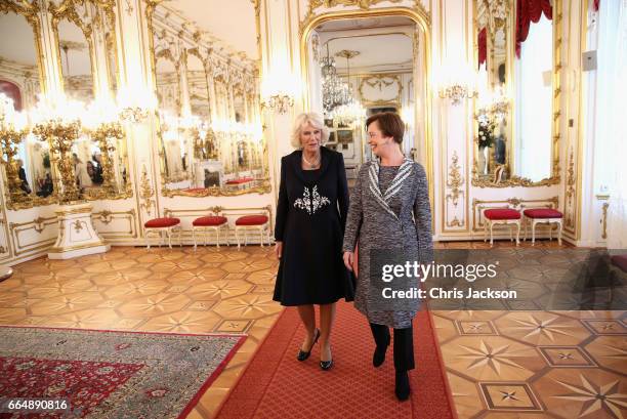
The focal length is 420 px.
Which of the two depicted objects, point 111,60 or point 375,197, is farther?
point 111,60

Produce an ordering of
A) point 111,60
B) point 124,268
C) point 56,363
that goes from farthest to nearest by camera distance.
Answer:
point 111,60
point 124,268
point 56,363

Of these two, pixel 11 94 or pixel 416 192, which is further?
pixel 11 94

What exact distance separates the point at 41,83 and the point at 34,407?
6179 millimetres

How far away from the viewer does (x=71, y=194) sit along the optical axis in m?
6.88

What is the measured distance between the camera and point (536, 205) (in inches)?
241

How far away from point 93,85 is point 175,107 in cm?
143

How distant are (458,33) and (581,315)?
4.31 meters

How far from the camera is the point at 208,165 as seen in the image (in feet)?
22.7

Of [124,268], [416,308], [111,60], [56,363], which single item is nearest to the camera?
[416,308]

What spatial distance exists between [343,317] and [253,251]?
3037mm

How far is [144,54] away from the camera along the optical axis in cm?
676

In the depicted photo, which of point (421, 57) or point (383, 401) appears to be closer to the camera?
point (383, 401)

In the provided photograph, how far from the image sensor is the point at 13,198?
652 centimetres

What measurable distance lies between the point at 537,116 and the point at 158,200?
609 cm

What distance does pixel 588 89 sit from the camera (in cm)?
528

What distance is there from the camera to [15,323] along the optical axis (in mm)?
3941

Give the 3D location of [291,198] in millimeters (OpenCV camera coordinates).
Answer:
(-136, -70, 2588)

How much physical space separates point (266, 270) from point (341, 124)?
10086 millimetres

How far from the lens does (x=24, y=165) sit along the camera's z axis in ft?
21.8

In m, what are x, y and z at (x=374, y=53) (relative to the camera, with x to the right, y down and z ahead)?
(1.75, -4.48, 12.02)

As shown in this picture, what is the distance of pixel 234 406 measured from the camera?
2373 millimetres

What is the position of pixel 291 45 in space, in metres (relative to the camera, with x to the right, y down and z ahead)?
(-0.34, -2.50, 6.36)
